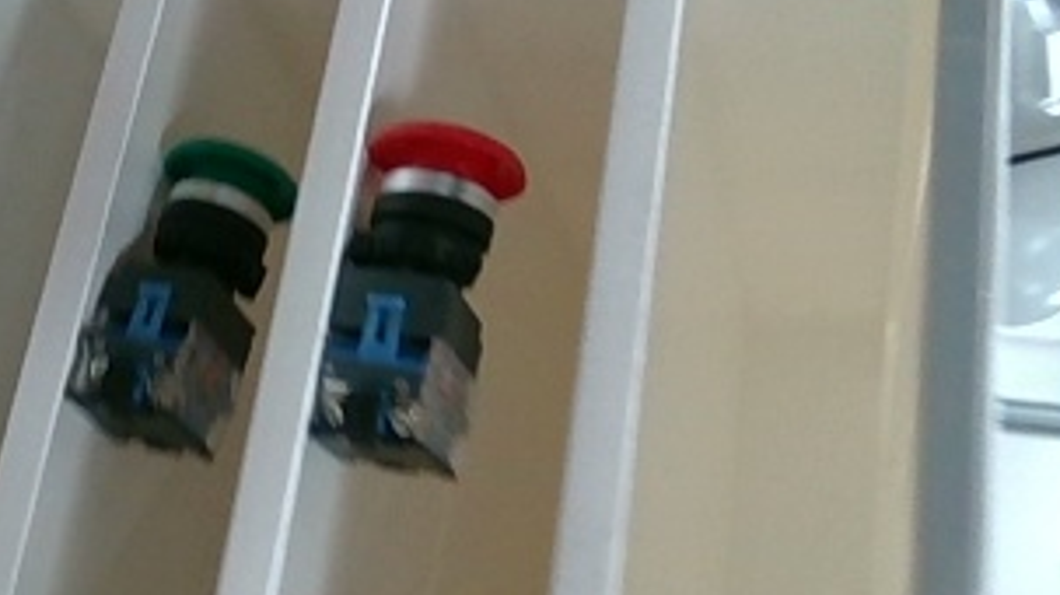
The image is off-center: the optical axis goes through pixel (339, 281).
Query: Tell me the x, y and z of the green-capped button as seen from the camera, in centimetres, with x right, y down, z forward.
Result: -3.5, 0.4, 33.3
